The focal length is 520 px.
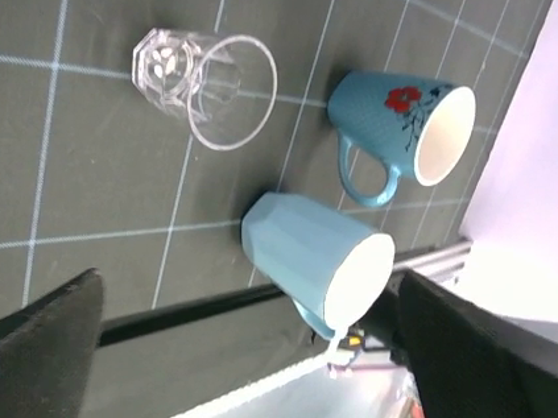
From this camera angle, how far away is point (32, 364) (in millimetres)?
95

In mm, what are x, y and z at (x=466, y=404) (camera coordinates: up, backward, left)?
(-37, -98, -35)

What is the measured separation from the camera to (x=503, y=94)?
726 mm

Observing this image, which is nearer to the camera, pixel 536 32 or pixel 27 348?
pixel 27 348

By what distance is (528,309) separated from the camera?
32.93 inches

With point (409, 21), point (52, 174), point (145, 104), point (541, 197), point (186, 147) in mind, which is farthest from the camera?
point (541, 197)

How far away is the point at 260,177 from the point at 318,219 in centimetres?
6.9

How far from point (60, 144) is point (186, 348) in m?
0.231

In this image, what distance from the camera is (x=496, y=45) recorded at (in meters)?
0.649

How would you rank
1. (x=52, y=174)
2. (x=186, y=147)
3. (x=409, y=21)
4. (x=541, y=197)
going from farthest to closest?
(x=541, y=197) > (x=409, y=21) > (x=186, y=147) > (x=52, y=174)

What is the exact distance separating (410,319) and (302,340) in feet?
1.591

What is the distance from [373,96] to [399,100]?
0.085 ft

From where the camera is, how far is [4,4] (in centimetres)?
24.8

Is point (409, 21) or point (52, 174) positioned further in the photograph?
point (409, 21)

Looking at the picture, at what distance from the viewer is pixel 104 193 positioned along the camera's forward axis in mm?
334

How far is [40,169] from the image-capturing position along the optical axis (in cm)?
29.6

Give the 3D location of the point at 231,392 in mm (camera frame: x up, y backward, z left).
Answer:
(-191, -536, 50)

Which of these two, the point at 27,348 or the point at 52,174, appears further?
the point at 52,174

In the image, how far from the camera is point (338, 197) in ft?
1.757

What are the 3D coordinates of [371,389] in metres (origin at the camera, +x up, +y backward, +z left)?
(-0.290, -0.832, -0.148)

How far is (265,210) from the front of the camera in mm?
425

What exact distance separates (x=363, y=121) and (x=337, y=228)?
9.9 cm

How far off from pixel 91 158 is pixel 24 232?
60mm
